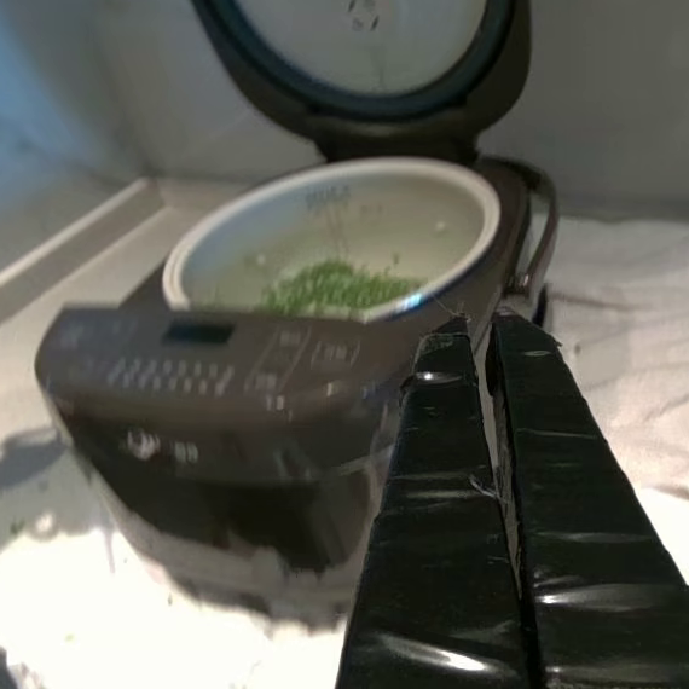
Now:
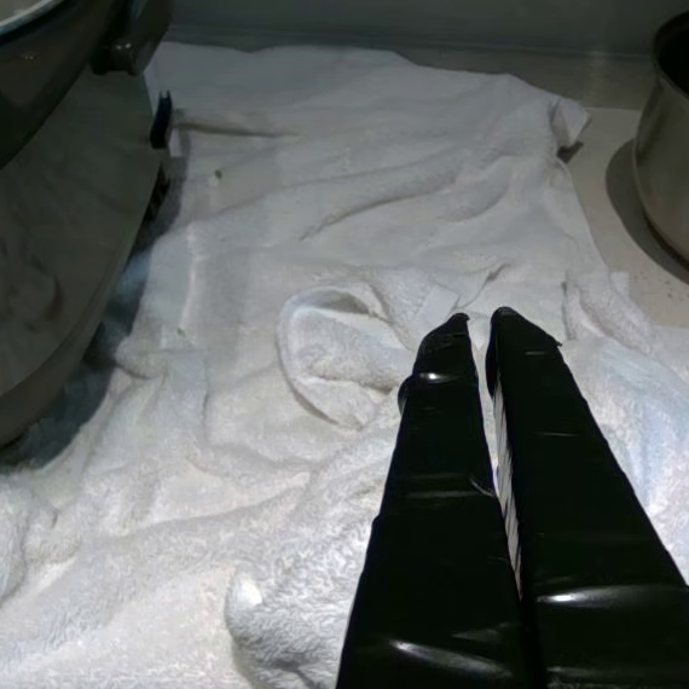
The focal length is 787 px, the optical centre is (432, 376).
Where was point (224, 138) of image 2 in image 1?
[582, 309]
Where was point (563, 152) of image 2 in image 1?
out of view
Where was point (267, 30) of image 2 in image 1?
[627, 205]
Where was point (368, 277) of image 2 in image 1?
out of view
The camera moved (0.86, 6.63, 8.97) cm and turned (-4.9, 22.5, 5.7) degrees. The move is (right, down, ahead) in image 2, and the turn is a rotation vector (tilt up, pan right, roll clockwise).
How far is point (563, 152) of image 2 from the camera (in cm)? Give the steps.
Match in image 1: out of view, so can't triangulate
Estimated depth ~ 62.8 cm
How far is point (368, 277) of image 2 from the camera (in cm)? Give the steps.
Match in image 1: out of view, so can't triangulate
Estimated depth ~ 46.8 cm
